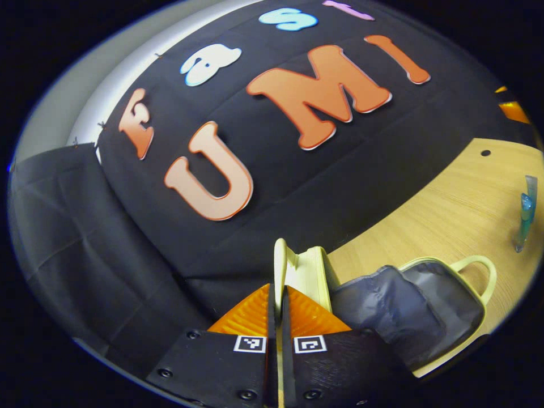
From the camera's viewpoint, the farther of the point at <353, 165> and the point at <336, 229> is the point at <336, 229>.
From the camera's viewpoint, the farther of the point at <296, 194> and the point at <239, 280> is the point at <239, 280>.
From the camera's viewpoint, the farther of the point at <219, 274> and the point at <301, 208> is the point at <219, 274>.
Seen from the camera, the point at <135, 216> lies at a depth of 702 millimeters.
